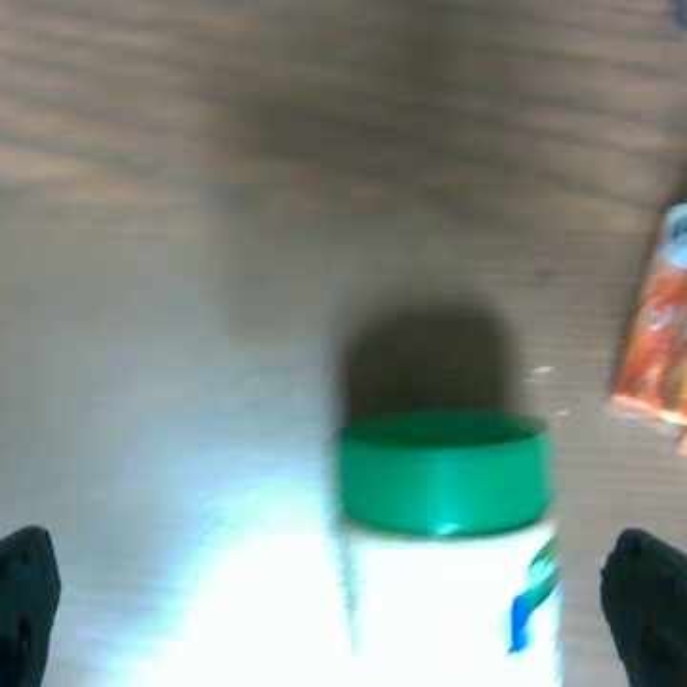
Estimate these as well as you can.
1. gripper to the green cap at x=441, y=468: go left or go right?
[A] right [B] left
[A] right
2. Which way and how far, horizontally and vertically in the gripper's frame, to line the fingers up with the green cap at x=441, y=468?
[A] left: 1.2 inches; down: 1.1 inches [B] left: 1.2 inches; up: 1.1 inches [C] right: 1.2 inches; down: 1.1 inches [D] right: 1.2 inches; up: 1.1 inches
[C] right: 1.2 inches; down: 1.1 inches
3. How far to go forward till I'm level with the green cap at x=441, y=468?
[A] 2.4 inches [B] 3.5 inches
[A] 2.4 inches
